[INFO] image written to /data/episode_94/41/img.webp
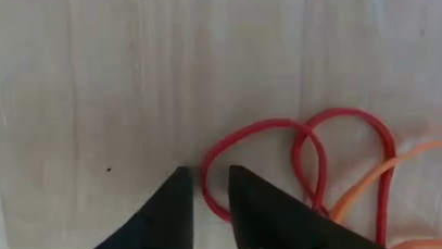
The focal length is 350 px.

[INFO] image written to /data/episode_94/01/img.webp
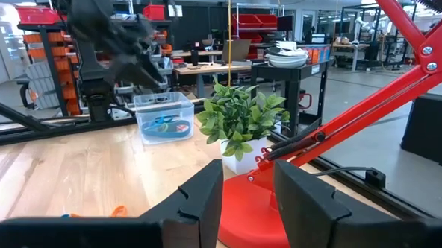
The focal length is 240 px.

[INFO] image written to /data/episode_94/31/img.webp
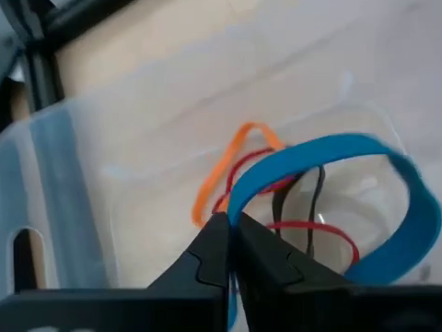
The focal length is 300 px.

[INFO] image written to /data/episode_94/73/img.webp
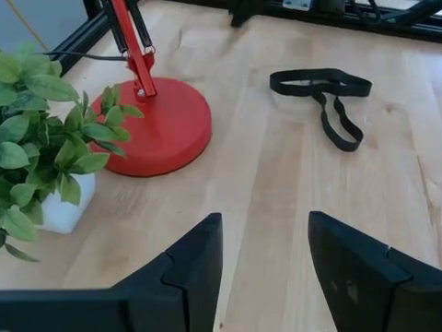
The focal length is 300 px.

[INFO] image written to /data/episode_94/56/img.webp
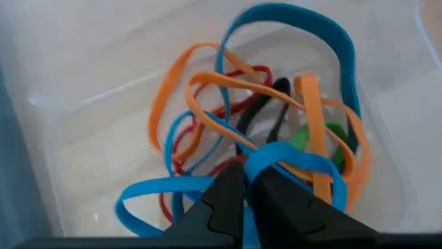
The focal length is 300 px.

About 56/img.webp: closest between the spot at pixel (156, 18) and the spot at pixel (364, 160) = spot at pixel (364, 160)
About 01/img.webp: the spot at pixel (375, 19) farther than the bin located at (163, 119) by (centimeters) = 408
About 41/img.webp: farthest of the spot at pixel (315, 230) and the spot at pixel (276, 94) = spot at pixel (276, 94)
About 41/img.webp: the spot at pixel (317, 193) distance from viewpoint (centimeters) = 11
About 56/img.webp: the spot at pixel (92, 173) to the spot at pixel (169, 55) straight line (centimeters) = 8
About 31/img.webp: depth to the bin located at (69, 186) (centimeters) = 21
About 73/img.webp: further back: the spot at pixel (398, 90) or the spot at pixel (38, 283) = spot at pixel (398, 90)
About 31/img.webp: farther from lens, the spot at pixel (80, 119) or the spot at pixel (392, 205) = spot at pixel (80, 119)
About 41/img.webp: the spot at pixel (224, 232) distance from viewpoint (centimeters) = 11
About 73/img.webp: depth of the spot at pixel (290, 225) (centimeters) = 29
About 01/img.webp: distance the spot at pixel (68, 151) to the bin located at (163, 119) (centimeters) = 22
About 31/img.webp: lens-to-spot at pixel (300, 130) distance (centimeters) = 18
